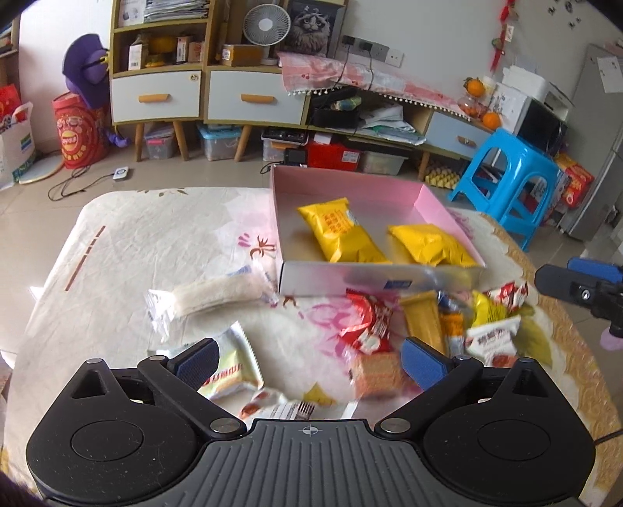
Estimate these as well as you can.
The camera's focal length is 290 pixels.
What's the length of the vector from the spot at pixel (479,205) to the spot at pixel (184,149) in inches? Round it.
Around 49 inches.
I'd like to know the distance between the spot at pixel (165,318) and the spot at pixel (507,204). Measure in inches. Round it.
Looks like 48 inches.
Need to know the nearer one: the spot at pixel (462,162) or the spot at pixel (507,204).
The spot at pixel (507,204) is closer.
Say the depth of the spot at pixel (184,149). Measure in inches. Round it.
It's roughly 41 inches from the lens.
